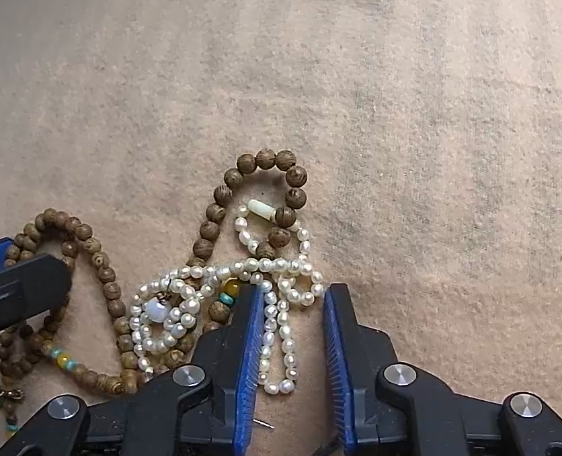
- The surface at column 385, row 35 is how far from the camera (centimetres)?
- About 13.8 cm from the camera.
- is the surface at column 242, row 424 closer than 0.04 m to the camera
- no
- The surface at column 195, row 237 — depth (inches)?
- About 5.5 in.
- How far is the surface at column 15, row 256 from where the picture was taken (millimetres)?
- I'd estimate 151 mm.
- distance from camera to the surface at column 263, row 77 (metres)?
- It's about 0.147 m away.
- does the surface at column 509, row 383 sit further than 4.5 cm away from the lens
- yes
